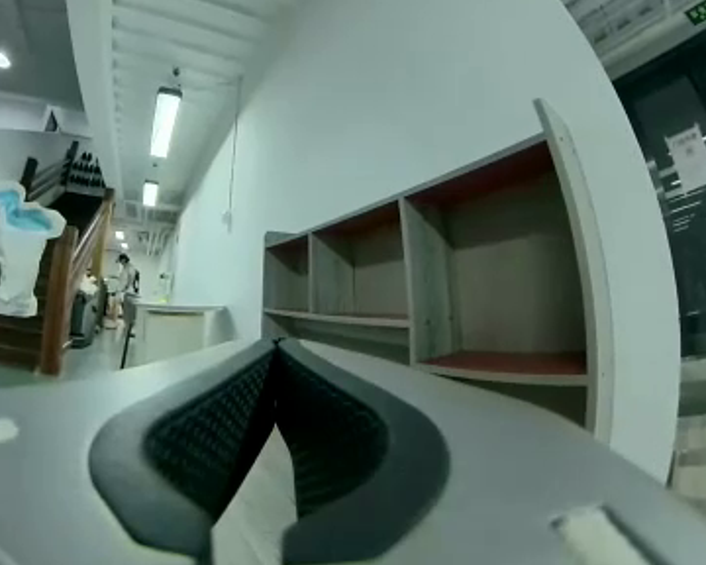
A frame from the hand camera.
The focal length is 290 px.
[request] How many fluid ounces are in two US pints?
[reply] There are 32 US fluid ounces in two US pints.
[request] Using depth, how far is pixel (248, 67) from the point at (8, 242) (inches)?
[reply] approximately 88.2 inches
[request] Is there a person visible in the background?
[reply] Yes, there is.
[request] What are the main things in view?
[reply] Gripper fingers, shelf unit, staircase, ceiling lights, person, white wall, desk
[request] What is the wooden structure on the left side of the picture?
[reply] It is a staircase with a wooden railing.
